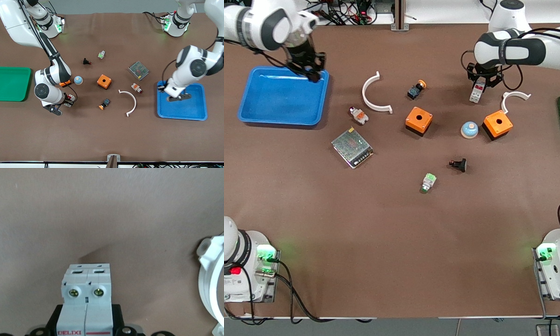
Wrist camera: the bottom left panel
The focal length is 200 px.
1. What depth does the camera see the breaker at pixel <86, 298> at? I need it in centimeters.
13.6
2. i need the depth for point <112, 254>
I need it in centimeters.
19.1
3. Compare the depth of point <219, 294> and point <215, 181>. Which is farther?
point <219, 294>
4. Estimate the camera's range to point <80, 189>. I need it in centimeters.
17.2
5. What is the depth value of point <57, 284>? I need it in centimeters.
19.6
